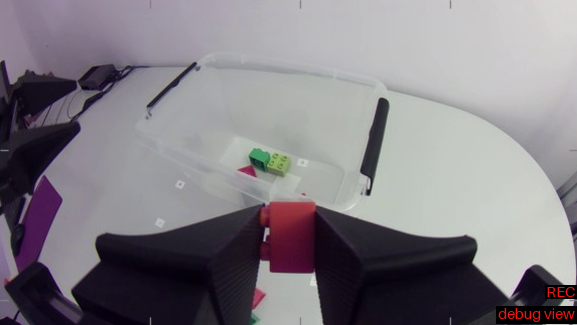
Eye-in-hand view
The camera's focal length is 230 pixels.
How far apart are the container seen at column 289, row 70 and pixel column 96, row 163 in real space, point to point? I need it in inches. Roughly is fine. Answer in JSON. {"answer_in": 22}
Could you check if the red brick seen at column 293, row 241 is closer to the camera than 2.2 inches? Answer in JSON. {"answer": false}
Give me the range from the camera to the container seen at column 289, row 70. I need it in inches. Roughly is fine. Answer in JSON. {"answer_in": 12}
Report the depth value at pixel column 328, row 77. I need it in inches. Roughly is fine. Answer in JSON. {"answer_in": 11}
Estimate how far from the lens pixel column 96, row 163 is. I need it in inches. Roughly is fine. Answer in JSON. {"answer_in": 18}
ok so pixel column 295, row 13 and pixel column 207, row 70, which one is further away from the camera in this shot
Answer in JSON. {"answer": "pixel column 295, row 13"}
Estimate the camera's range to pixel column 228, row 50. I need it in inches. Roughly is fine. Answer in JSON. {"answer_in": 23}
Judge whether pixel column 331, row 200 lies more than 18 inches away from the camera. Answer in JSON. {"answer": false}
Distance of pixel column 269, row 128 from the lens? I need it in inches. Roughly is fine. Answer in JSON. {"answer_in": 16}
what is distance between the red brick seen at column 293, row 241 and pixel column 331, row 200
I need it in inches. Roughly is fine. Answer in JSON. {"answer_in": 11}
